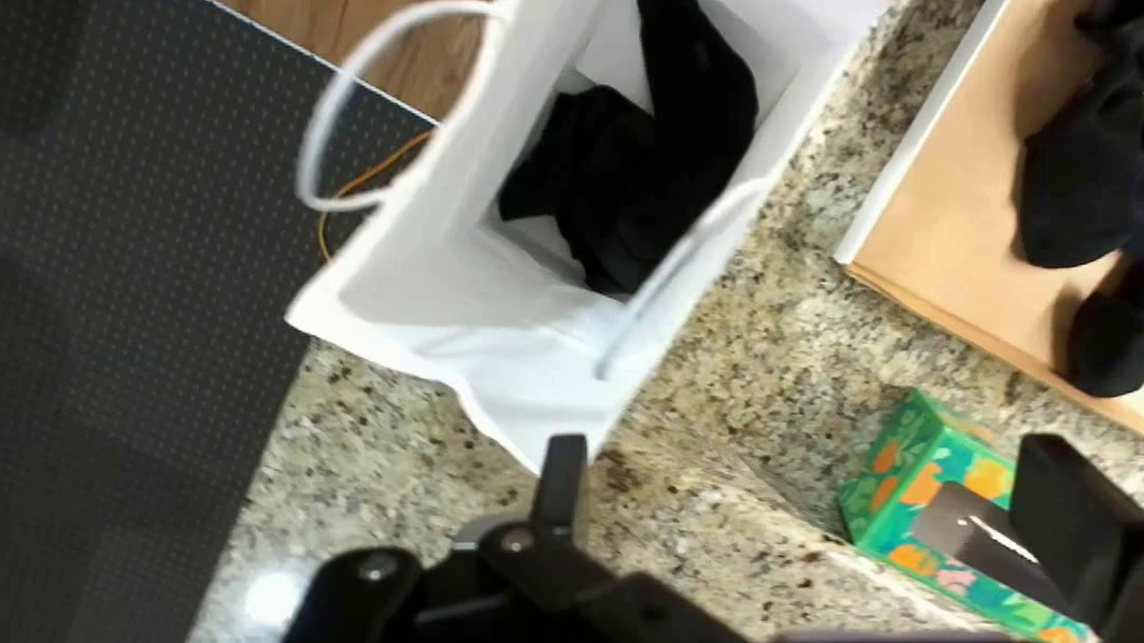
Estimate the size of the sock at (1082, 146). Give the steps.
Actual size ~ 13.7 cm
Opposite edges: (1067, 267), (1092, 78)
Apparent size = sqrt((1092 - 1067)**2 + (267 - 78)**2) = 191 px
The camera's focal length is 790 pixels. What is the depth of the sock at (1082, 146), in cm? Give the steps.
Depth = focal length * actual size / apparent size = 790 * 13.7 / 191 = 56.7 cm
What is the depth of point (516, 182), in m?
0.590
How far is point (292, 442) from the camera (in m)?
0.589
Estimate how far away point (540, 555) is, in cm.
11.2
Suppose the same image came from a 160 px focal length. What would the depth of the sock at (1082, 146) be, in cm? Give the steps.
Depth = focal length * actual size / apparent size = 160 * 13.7 / 191 = 11.5 cm
